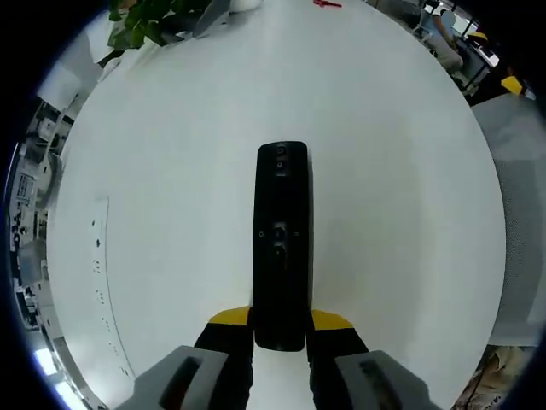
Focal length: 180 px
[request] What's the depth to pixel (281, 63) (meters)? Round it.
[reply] Approx. 0.16 m
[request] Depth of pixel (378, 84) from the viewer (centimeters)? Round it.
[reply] Approx. 15 cm
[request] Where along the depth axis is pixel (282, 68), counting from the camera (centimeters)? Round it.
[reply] Approx. 16 cm
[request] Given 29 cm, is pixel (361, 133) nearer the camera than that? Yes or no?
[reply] Yes
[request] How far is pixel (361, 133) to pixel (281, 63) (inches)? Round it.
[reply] Approx. 5 in
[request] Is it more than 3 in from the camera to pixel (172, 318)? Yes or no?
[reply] Yes
